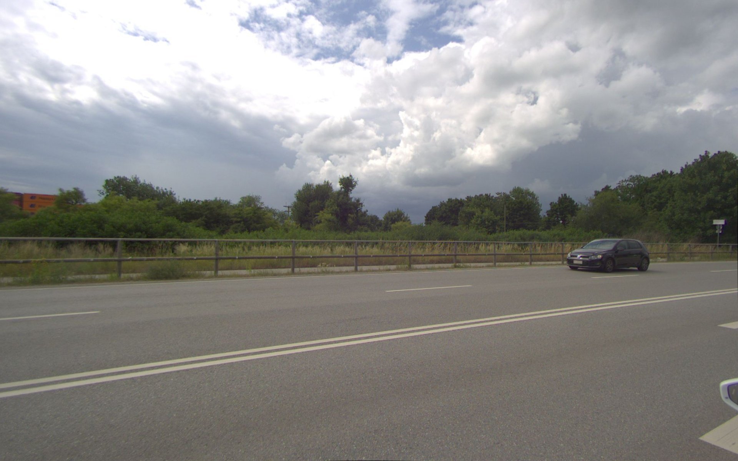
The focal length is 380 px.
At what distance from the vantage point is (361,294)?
8661 mm

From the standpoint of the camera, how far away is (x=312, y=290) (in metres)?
9.14

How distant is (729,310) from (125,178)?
51267mm

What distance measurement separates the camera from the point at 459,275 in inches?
507

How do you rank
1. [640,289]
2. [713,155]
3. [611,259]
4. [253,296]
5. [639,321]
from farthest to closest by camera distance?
[713,155] > [611,259] > [640,289] > [253,296] > [639,321]

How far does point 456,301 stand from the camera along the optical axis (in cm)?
807

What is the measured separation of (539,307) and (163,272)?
33.5ft

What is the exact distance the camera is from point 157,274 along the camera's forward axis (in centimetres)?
1115

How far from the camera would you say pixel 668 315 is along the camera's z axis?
6983 mm

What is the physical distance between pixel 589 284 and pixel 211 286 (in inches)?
417

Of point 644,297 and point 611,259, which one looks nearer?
point 644,297

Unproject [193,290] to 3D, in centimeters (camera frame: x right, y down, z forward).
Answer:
(-417, 129, 886)

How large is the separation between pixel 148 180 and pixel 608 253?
154ft

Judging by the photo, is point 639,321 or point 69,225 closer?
point 639,321

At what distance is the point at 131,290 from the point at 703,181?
1953 inches

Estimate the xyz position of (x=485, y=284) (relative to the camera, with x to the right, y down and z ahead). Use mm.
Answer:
(3301, 1416, 11009)

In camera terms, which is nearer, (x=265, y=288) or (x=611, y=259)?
(x=265, y=288)

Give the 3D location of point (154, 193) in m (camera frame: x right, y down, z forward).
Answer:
(-26.10, -4.60, 45.47)

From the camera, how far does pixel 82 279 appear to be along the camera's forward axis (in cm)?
999

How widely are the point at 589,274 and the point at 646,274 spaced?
2.34m

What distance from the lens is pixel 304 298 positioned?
27.0 ft

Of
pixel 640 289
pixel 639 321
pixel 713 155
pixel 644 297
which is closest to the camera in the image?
pixel 639 321

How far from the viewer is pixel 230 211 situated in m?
37.5
